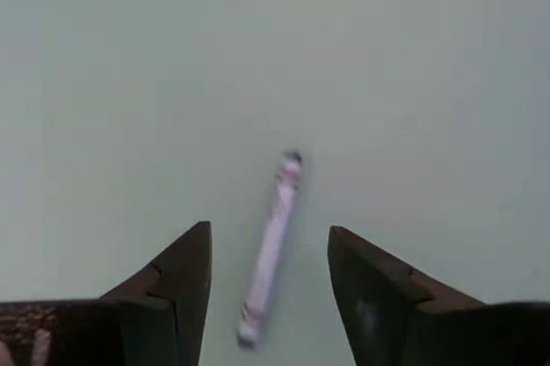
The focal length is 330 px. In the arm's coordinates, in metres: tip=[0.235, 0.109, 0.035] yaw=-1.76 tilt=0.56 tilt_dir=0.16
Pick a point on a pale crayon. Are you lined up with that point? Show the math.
Pale crayon: at (270, 247)
Going straight down, the gripper lands at: (285, 240)
Offset right in the image ≈ -0.006 m
Offset up in the image ≈ -0.003 m
Image right, in the arm's axes = (cos(yaw), sin(yaw)) = (cos(-1.76), sin(-1.76)) = (-0.188, -0.982)
Image up, in the arm's axes = (-sin(yaw), cos(yaw)) = (0.982, -0.188)
Move = offset right × image right + offset up × image up = -0.006 × (-0.188, -0.982) + (-0.003) × (0.982, -0.188) = (-0.002, 0.006) m
New position = tip + move = (0.235, 0.109) + (-0.002, 0.006) = (0.233, 0.115) m
Distance to move = √((-0.002)² + 0.006²) = 0.006 m
Lined up (within 0.02 m)? 0.006 < 0.02, so yes
